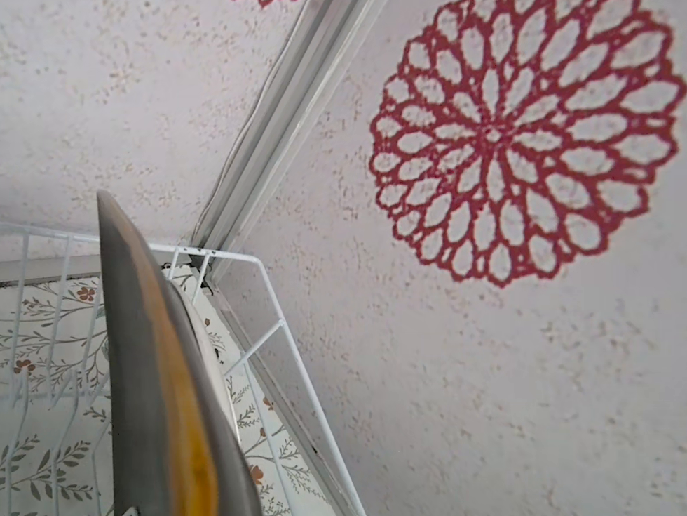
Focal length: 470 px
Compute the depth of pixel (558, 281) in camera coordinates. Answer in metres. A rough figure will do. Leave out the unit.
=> 0.37
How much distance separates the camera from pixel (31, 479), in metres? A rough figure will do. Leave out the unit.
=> 0.26
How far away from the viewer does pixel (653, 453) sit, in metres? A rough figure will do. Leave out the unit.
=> 0.35
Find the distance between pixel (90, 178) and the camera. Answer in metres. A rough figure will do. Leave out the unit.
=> 0.40
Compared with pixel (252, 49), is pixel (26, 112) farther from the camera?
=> no
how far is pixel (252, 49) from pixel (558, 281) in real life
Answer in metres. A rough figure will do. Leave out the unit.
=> 0.31
